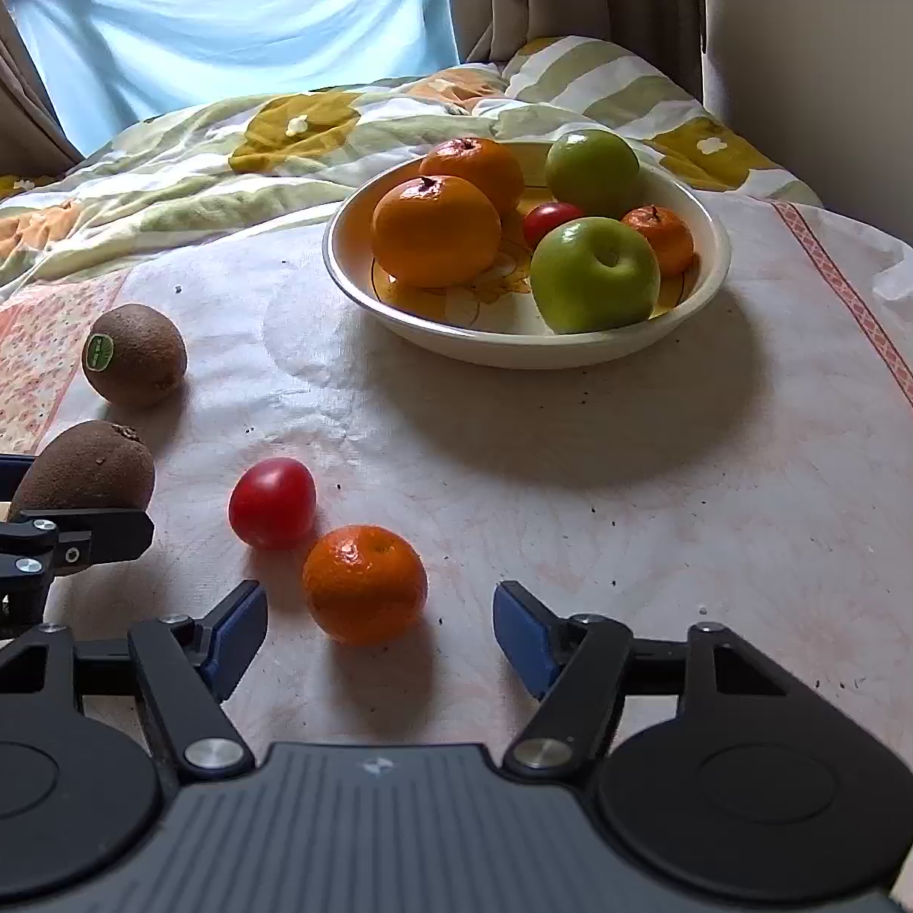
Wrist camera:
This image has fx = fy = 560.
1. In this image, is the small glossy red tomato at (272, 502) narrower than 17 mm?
No
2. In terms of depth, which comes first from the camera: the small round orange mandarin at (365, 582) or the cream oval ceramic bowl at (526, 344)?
small round orange mandarin
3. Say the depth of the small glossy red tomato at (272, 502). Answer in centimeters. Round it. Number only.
19
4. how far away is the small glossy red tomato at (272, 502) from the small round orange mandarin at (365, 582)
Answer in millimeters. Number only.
49
